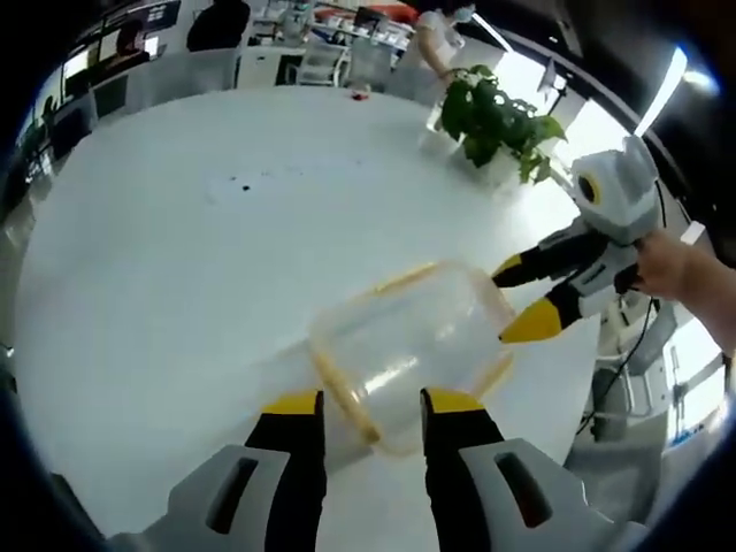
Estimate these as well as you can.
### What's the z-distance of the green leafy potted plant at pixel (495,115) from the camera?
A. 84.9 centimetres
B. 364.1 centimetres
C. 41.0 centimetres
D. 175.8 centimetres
C. 41.0 centimetres

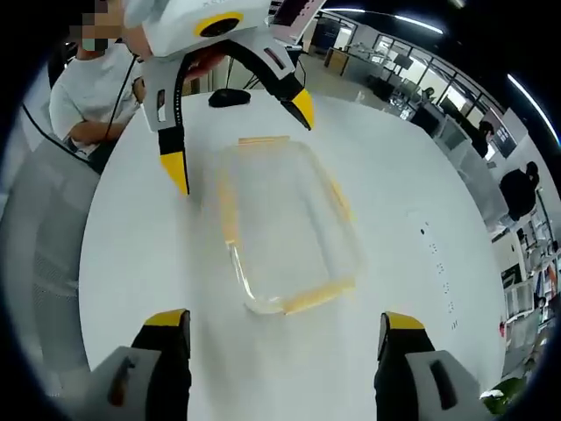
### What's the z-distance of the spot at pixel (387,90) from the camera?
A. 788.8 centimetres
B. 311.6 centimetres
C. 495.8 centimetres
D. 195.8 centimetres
B. 311.6 centimetres

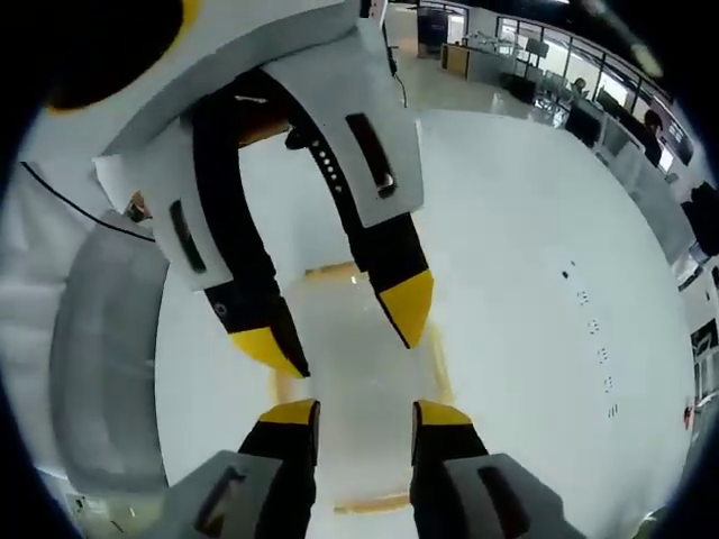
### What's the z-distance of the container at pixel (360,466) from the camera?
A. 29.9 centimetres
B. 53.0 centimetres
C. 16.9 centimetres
C. 16.9 centimetres

